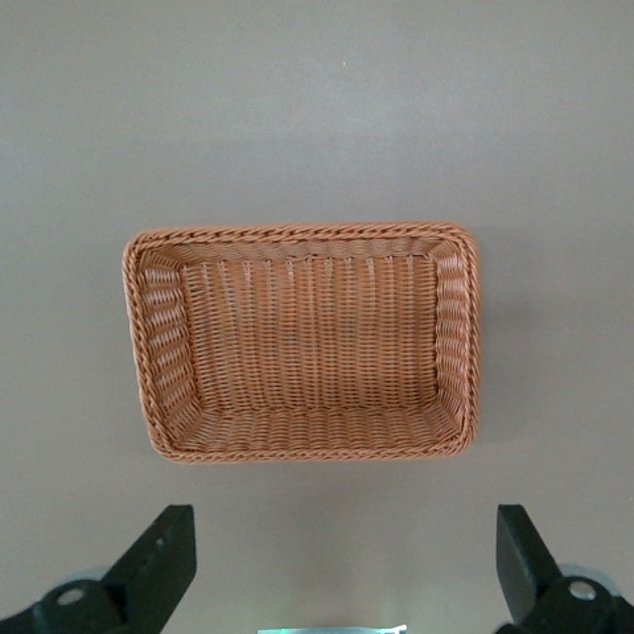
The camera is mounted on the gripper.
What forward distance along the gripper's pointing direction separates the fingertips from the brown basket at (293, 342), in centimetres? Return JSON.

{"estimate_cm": 40.3}

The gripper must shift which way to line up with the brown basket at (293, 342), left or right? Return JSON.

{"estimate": "left"}

